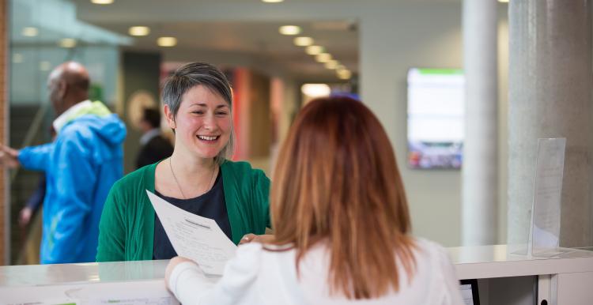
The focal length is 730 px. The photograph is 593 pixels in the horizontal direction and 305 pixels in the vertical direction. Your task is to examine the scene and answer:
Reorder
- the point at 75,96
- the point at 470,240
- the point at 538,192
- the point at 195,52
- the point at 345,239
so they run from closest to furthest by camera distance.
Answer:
the point at 345,239 → the point at 538,192 → the point at 75,96 → the point at 470,240 → the point at 195,52

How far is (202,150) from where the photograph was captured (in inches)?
87.0

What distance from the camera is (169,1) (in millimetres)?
7426

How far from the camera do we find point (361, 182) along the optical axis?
1360 mm

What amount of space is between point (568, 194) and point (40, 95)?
5.61 meters

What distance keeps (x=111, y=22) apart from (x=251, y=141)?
560 centimetres

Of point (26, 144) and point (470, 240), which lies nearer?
point (470, 240)

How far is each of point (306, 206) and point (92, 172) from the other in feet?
8.68

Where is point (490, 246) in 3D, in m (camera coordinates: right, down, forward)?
(0.63, 0.31, 2.38)

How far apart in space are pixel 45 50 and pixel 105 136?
3.98m

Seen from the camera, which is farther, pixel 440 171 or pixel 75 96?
pixel 440 171

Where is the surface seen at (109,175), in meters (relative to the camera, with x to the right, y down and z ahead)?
(-0.99, 0.12, 3.85)

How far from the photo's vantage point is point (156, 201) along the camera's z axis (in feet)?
6.06

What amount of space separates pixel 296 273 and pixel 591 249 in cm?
136

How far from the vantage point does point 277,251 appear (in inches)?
54.1

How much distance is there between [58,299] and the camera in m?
1.73

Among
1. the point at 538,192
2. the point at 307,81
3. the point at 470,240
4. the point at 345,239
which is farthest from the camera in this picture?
the point at 307,81

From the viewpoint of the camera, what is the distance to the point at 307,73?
16.8 metres

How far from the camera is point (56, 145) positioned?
3.75 m

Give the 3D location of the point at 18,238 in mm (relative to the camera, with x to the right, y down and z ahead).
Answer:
(-2635, 813, 6910)

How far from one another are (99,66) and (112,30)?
0.46 m

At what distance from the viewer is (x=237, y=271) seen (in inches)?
54.4

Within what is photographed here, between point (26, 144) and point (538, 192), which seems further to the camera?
point (26, 144)
